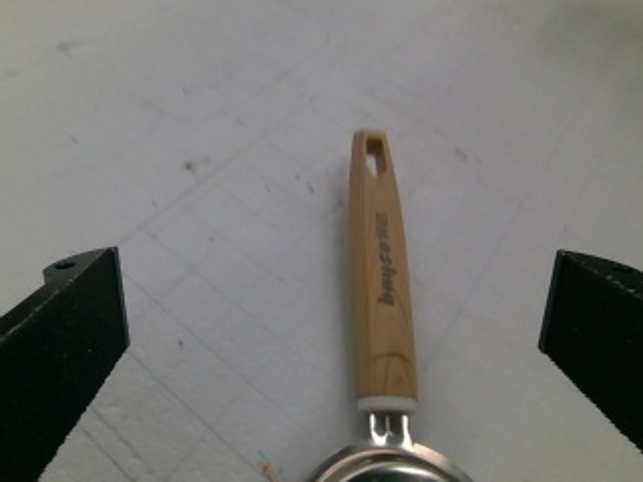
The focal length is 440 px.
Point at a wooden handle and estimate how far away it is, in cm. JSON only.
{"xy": [384, 384], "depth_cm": 14.4}
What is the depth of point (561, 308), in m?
0.090
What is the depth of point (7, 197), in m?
0.188
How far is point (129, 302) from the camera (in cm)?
16.7
